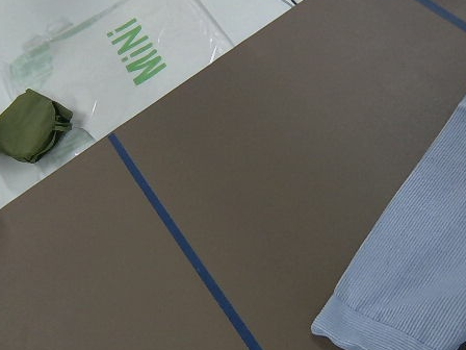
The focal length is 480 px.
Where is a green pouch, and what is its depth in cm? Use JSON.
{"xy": [31, 124], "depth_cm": 73.2}
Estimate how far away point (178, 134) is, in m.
0.577
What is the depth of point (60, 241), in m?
0.551
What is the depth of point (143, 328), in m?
0.481
